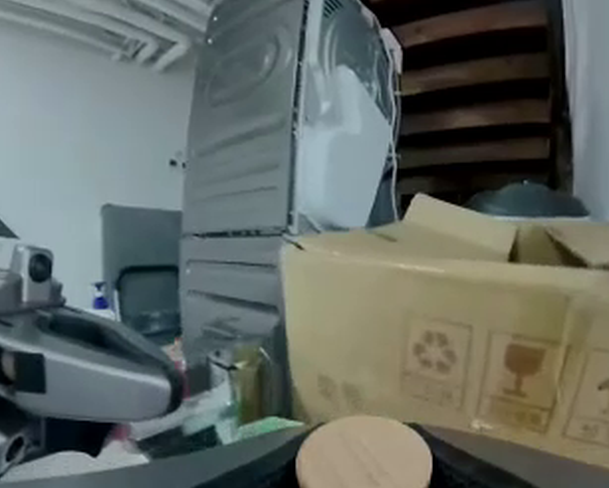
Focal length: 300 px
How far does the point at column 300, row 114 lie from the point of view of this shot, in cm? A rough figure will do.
69 centimetres
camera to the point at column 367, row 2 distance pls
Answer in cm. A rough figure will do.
89 centimetres
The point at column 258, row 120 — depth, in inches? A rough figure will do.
30 inches
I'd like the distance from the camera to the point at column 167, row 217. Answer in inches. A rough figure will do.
84 inches
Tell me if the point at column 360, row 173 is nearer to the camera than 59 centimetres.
no
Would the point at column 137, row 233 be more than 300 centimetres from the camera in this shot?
no
